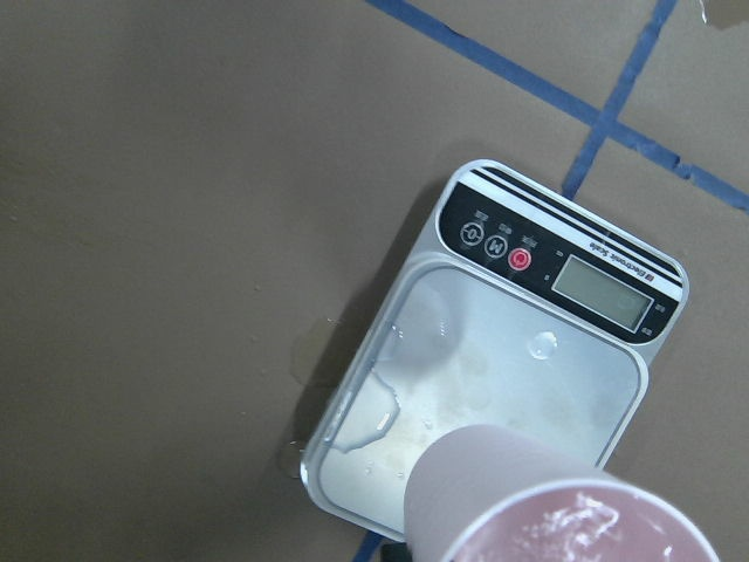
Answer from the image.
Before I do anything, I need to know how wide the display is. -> Side to side, the width of the display is about 2.1 cm.
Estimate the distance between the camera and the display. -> The display has a depth from the camera of 29.3 cm.
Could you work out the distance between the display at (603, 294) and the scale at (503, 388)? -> As the crow flies, the display to the scale is 7.5 cm.
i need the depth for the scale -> The depth of the scale is 28.3 cm.
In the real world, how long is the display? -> From one end to the other, the display is roughly 5.2 cm.
